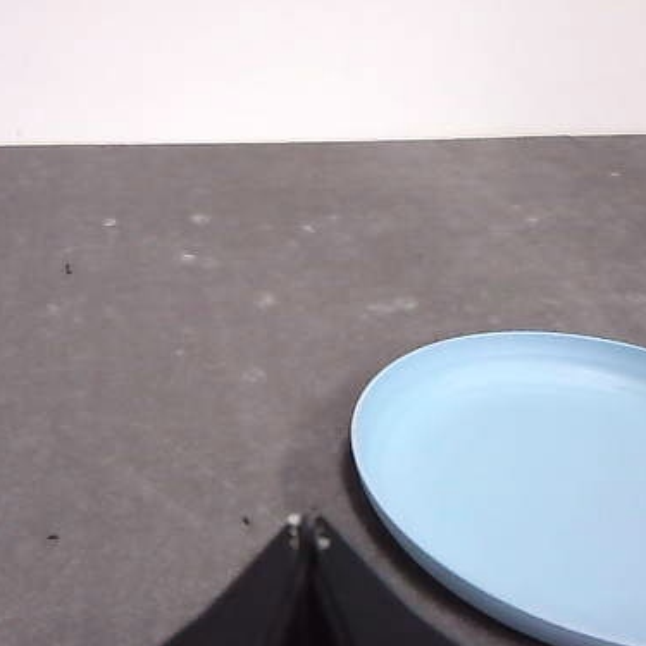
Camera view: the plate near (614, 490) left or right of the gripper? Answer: I'd say right.
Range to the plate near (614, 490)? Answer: 33.2cm or so.
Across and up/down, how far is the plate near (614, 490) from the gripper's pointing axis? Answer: Shift 12.9cm to the right and 8.6cm down.
